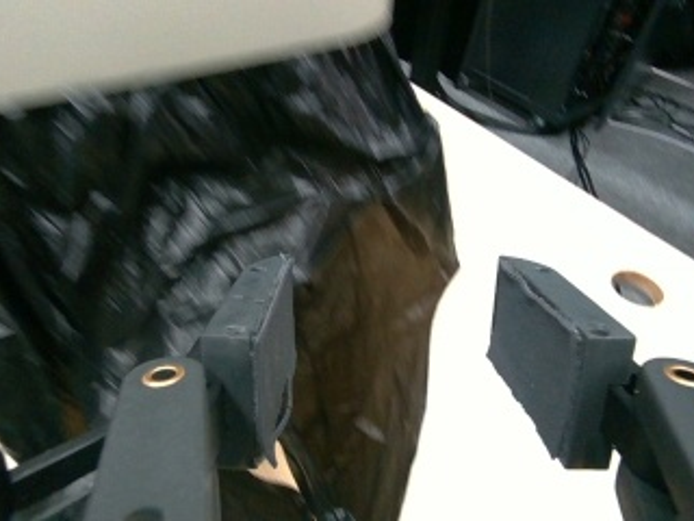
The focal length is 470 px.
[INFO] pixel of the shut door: not in this picture
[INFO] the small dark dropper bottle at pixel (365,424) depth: not in view
[INFO] pixel of the bag: (113,218)
